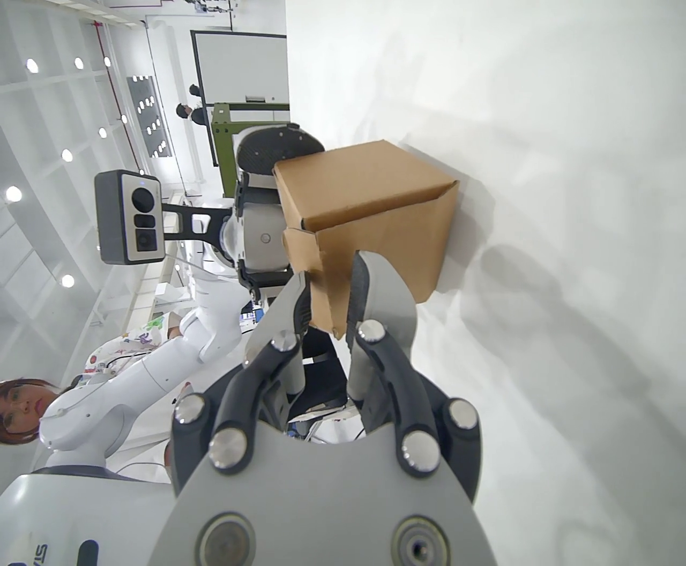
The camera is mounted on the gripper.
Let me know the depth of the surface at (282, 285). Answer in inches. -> Roughly 8.4 in.
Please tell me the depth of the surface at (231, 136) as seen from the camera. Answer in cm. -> Roughly 73.7 cm.
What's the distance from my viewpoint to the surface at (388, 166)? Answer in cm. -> Roughly 14.5 cm.
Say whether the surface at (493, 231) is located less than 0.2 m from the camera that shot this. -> Yes.
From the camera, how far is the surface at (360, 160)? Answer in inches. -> Roughly 6.0 in.
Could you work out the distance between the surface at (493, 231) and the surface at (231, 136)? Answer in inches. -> Roughly 32.1 in.
